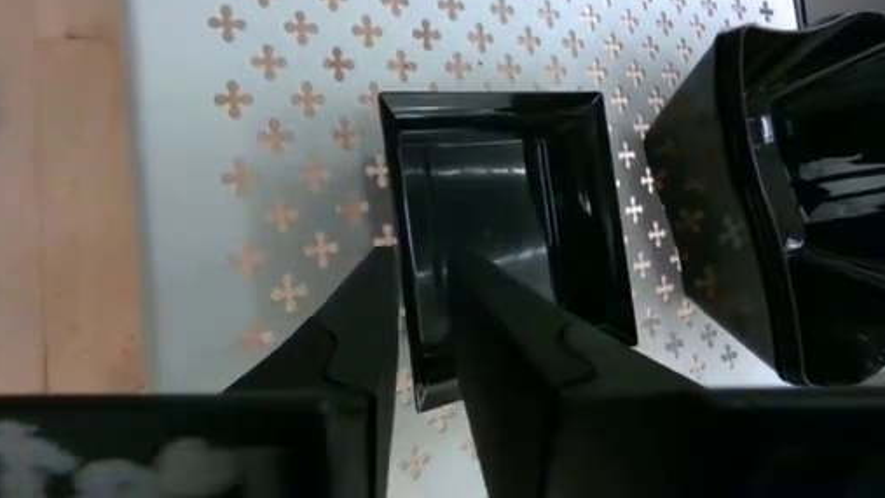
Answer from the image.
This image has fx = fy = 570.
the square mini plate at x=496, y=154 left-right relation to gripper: right
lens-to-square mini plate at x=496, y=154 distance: 14.1 cm
